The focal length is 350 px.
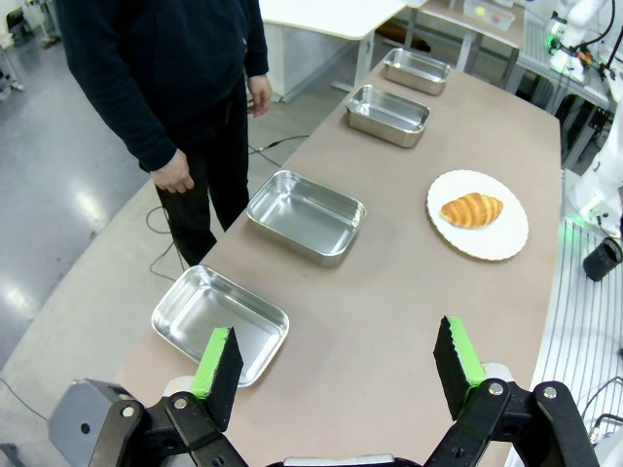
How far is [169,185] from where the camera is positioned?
781 mm

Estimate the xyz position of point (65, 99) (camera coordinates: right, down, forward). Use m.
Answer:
(-2.187, -1.237, 2.428)

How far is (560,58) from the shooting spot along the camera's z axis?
115.0 cm

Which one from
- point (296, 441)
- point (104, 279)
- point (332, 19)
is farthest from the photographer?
point (104, 279)

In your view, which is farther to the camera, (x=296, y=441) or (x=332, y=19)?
(x=332, y=19)

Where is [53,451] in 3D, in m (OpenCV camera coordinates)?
(-1.165, 0.961, 1.062)

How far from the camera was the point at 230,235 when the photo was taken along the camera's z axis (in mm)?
620

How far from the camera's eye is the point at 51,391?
1.22 m

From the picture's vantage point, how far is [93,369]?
4.267 ft

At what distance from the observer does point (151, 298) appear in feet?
4.92

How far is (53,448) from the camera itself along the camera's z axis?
3.520 feet

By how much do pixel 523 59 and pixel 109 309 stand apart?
222.6cm

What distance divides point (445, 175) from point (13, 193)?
8.701 ft

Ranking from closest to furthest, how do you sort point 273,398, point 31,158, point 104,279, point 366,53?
1. point 273,398
2. point 366,53
3. point 104,279
4. point 31,158

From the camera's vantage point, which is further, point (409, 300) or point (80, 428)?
point (80, 428)

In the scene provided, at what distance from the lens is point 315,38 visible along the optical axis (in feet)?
7.18

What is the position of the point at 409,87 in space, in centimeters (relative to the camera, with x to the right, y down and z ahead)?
(27.4, -42.6, 90.6)

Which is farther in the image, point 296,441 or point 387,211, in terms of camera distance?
point 387,211

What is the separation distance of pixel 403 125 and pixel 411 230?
0.31 metres

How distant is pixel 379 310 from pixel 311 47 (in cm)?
219.7

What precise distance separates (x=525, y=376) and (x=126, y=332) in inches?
59.79

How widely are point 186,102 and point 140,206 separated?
1290 millimetres

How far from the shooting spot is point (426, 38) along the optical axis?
2859 mm
